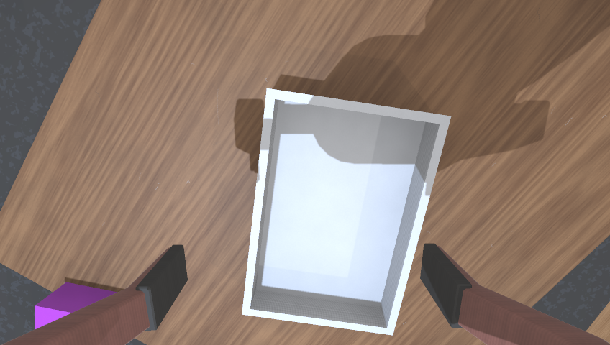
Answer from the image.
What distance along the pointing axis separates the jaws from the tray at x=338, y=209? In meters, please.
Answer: about 0.086 m
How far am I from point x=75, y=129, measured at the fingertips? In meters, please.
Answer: about 0.194 m
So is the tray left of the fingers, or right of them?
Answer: right
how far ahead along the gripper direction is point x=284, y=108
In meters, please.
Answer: about 0.088 m
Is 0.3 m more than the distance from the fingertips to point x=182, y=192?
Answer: yep
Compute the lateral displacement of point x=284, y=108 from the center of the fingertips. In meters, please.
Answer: left by 0.013 m
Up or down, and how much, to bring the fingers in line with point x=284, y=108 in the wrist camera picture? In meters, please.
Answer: up by 0.063 m
